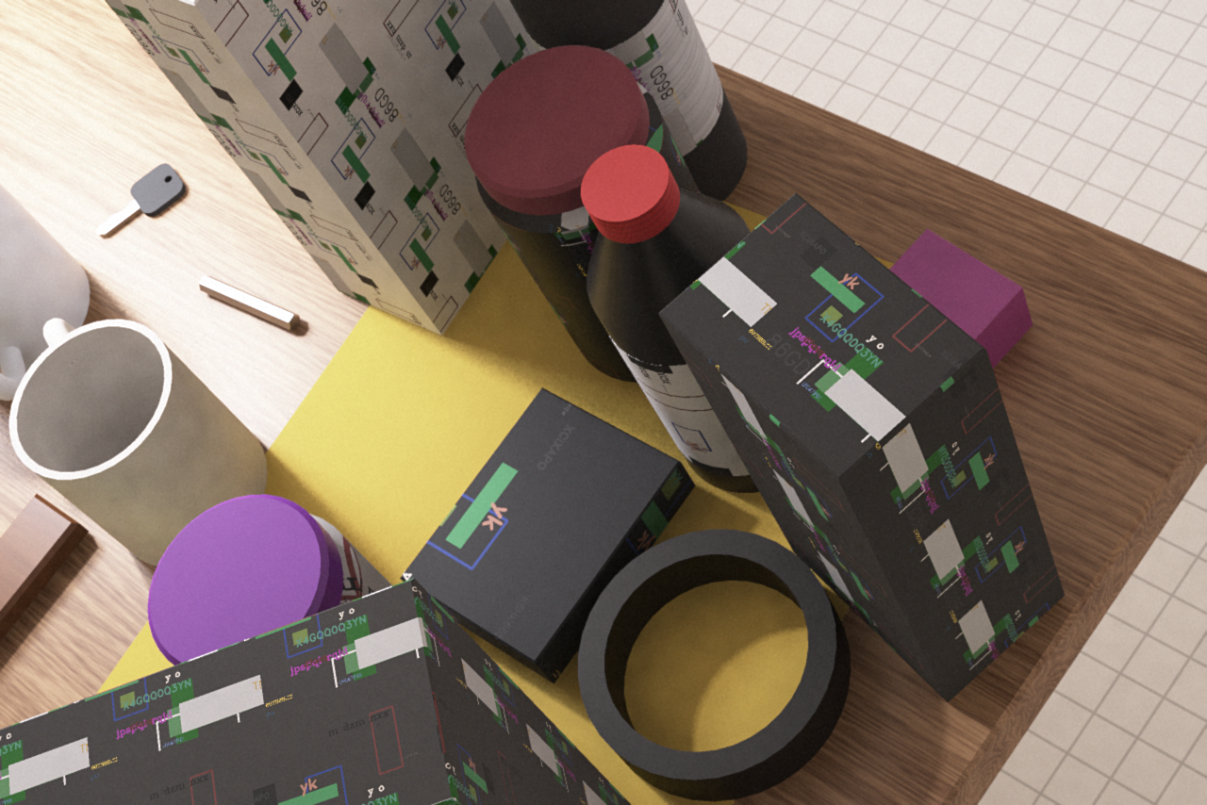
Can you tell how far the box at column 872, row 441 is from the camera? Answer in mm. Format: JSON
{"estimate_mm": 577}
Compare the surface at column 1098, row 497 with the mug at column 107, row 413: which one is closer to the camera? Format: JSON
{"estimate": "surface at column 1098, row 497"}
What is the distance between the mug at column 107, row 413 and the box at column 872, row 441, measured point to point? Answer in mm. Format: JSON
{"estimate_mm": 403}
Could you estimate how far the surface at column 839, row 623 is from the camera? Answer in mm. Format: JSON
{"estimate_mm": 736}
From the camera, how far is the surface at column 541, row 630? Answer in mm. Format: JSON
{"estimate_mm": 761}
Work out how far the surface at column 1033, row 49 is from the surface at column 839, row 623. Answer in mm. Format: JSON
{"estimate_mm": 1347}
The surface at column 760, row 309 and the surface at column 81, row 396: distance? Answer in mm. Format: JSON
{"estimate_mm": 354}
